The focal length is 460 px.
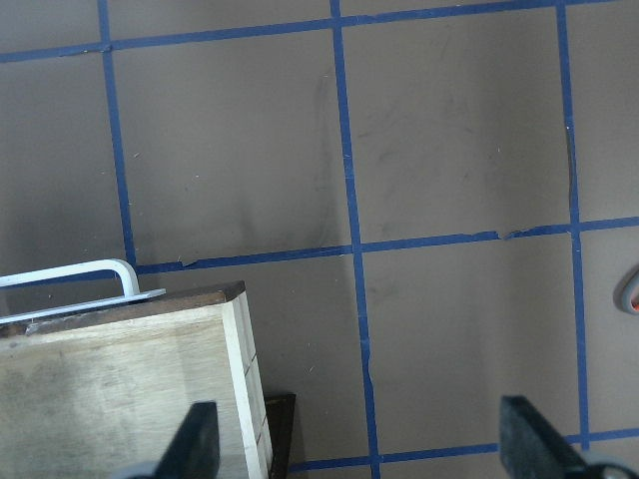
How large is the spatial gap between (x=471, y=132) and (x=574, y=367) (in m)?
0.285

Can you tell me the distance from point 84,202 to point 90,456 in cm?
25.5

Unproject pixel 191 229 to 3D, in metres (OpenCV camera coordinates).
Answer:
(-0.139, -0.013, 0.499)

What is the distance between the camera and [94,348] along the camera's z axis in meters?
0.384

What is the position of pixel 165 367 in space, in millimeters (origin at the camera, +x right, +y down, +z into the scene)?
(-129, 105, 385)

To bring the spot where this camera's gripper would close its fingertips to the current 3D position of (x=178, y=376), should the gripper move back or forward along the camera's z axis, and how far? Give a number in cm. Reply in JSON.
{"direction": "forward", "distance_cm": 22.5}

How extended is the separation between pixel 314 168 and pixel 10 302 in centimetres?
36.1

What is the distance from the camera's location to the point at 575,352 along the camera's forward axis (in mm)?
512

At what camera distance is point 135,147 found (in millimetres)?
493

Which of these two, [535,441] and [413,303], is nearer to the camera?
[535,441]

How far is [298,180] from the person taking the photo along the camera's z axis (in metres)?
0.497

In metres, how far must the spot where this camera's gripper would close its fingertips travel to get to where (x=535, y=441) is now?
0.060

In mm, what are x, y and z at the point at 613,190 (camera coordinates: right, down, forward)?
(317, -55, 501)

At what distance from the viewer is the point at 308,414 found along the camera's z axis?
51.4 centimetres

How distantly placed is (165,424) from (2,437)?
13.6cm

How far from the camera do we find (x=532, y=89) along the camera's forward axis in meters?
0.493

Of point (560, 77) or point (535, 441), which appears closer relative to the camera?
point (535, 441)

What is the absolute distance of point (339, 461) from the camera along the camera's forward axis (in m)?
0.518

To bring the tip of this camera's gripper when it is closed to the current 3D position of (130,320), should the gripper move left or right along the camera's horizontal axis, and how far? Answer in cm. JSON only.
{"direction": "left", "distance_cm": 15.4}

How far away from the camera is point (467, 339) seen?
510 millimetres

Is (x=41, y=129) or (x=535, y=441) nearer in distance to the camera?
(x=535, y=441)

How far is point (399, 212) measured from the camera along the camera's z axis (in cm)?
50.0

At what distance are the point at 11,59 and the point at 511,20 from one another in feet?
1.735

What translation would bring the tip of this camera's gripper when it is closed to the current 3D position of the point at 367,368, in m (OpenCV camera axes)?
(0.040, 0.083, 0.351)

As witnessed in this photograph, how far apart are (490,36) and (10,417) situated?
0.578m
